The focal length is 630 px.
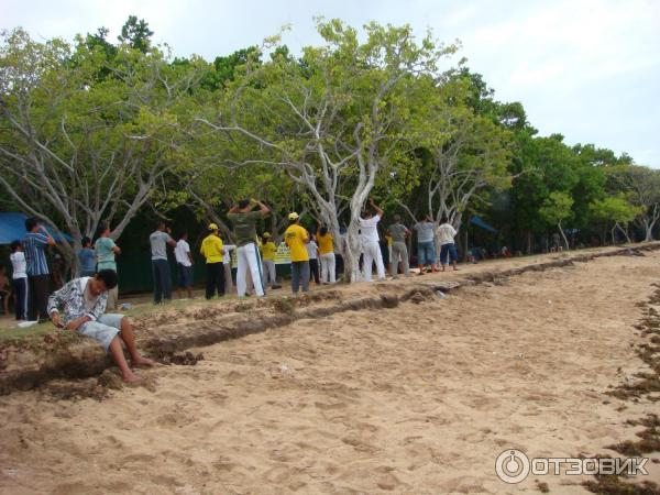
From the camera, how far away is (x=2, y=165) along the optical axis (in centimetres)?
1764

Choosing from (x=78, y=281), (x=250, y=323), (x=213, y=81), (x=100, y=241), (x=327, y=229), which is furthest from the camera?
(x=213, y=81)

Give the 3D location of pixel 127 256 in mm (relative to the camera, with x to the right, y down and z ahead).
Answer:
(-8044, 371, 24906)

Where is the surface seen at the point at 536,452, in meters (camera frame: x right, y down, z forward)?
(1.56, 1.56, 4.77)

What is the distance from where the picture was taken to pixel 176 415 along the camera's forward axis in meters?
5.07

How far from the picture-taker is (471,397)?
6.14 meters

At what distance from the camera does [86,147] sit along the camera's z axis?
18156mm

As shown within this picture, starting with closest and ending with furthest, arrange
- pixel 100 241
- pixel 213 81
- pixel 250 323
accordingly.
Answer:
pixel 250 323, pixel 100 241, pixel 213 81

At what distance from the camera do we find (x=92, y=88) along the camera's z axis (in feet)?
57.4

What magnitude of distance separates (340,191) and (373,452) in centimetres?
1819

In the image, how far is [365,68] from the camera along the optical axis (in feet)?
49.0

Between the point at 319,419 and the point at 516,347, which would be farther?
the point at 516,347

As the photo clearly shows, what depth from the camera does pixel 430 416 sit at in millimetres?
5531

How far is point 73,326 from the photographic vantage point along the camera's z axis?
5797 mm

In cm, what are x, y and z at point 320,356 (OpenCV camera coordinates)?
(-11, 126, 723)

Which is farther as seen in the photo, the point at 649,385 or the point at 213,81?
the point at 213,81

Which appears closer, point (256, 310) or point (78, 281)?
point (78, 281)

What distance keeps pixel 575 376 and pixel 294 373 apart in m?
3.23

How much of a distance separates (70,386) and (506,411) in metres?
3.86

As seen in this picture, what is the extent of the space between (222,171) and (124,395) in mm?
13752

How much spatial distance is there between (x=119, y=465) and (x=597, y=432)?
3.79 metres

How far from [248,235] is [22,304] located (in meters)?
4.64

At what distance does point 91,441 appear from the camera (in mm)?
4426
